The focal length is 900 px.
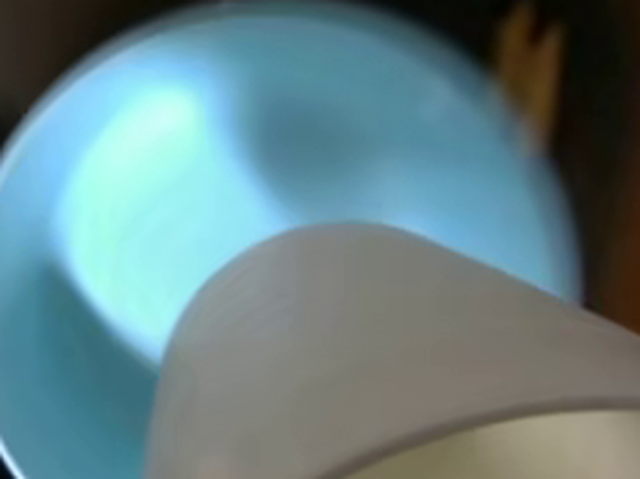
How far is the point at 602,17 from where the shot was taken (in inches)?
9.51

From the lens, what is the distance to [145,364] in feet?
0.66

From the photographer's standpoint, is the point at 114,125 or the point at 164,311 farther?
the point at 164,311

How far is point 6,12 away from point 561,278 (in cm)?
13.7

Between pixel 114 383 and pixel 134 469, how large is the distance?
1.9cm

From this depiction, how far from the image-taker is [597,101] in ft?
0.80

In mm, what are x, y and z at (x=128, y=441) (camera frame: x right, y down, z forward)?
(-42, 44, 192)

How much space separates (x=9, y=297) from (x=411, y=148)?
87mm

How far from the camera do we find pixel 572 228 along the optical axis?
247 mm

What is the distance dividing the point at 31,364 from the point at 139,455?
0.03 meters

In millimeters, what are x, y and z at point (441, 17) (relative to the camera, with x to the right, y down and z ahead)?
(27, -53, 232)

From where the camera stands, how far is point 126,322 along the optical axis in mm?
198

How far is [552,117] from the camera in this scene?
0.792 feet

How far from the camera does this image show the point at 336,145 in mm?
193

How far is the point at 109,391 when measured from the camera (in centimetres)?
19.3
